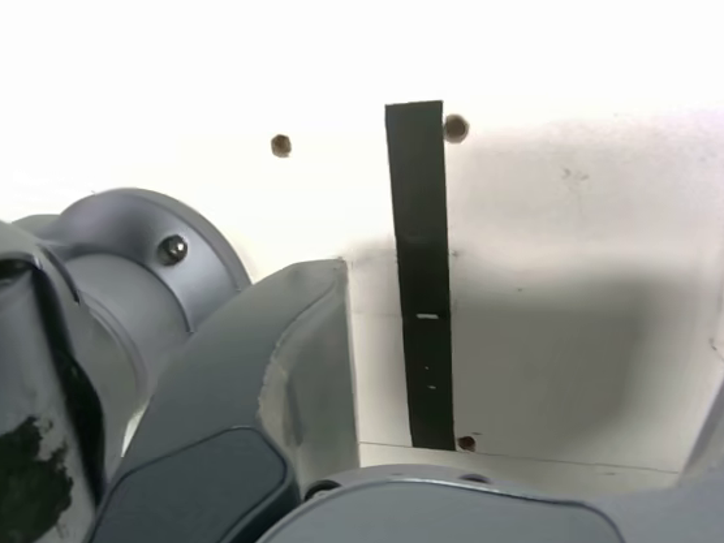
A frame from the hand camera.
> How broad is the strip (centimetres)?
1.9 centimetres.
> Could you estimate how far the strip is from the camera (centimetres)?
19.9 centimetres.
